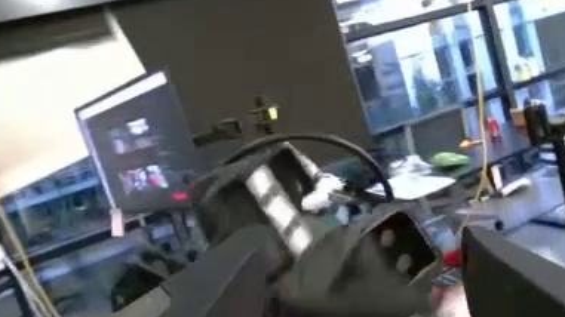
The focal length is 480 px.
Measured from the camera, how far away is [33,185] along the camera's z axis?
3.316m

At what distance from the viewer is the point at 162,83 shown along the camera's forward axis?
1109mm

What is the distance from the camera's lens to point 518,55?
4299mm

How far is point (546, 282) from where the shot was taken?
73 mm

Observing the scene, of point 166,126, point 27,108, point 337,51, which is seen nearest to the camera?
point 166,126

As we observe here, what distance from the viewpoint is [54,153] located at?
3.320 meters

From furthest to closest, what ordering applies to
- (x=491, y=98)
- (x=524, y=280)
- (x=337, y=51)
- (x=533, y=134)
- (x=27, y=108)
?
(x=491, y=98) > (x=337, y=51) > (x=27, y=108) > (x=533, y=134) > (x=524, y=280)

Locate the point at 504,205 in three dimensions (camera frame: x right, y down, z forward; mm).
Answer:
(2030, 426, 4204)

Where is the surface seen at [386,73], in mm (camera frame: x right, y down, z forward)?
(886, -722, 4014)

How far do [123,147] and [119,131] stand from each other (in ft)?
0.142

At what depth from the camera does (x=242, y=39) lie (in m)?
3.467

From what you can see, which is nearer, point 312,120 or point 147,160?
point 147,160

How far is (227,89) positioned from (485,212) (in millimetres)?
2449

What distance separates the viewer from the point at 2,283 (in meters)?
3.080

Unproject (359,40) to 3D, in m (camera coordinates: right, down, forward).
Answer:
(0.645, -0.975, 3.938)

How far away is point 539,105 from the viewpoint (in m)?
2.781

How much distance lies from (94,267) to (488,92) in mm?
3563

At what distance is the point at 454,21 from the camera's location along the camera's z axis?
415.2 cm

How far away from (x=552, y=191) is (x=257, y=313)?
4710 millimetres

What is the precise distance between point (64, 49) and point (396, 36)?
253.9 centimetres

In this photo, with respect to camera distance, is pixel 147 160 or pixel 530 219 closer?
pixel 147 160

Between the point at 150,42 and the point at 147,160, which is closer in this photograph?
the point at 147,160

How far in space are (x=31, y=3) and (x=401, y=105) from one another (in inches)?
109.99
